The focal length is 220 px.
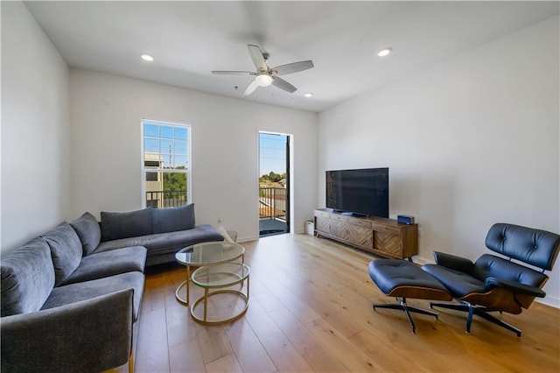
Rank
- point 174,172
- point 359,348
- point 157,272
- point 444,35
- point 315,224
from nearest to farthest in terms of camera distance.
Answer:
point 359,348, point 444,35, point 157,272, point 174,172, point 315,224

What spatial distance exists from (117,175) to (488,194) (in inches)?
202

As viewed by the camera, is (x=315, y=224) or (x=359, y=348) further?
(x=315, y=224)

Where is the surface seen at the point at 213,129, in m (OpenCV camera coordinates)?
(-1.26, -1.09, 4.18)

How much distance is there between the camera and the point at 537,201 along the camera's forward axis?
2.28m

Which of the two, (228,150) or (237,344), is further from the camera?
(228,150)

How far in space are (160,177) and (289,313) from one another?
10.3 ft

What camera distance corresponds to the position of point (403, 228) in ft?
10.3

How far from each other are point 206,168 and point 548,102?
4549 mm

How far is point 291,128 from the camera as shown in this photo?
5.03m

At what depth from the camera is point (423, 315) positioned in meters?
2.05

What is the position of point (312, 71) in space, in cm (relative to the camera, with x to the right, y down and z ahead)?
(49, -171, 326)

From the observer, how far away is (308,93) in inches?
162

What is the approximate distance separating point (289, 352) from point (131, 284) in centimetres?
137

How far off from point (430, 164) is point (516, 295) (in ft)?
6.50

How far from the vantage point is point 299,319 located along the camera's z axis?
6.54 ft

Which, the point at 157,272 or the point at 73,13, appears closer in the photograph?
the point at 73,13

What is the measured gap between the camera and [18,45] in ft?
6.31

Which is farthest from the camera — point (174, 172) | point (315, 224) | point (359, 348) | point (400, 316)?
point (315, 224)

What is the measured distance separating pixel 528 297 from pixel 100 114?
5240mm

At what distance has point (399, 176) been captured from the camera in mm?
3617

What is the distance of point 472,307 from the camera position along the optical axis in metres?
1.90

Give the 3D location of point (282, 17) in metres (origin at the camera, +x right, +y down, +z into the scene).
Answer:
(0.02, -1.68, 2.17)
